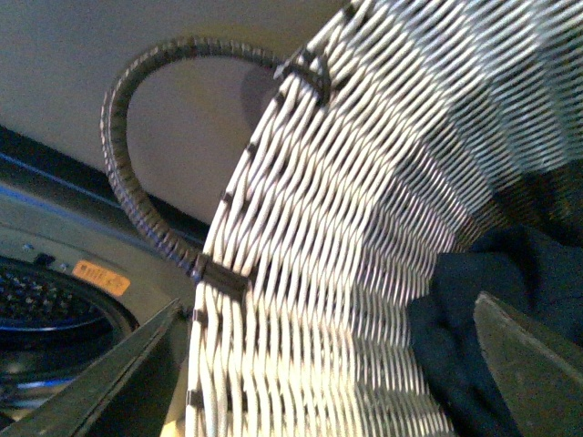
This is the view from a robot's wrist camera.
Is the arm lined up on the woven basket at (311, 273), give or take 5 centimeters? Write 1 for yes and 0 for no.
0
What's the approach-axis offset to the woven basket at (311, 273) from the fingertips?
11.0 centimeters.
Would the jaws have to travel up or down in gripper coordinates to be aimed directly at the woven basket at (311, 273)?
Down.
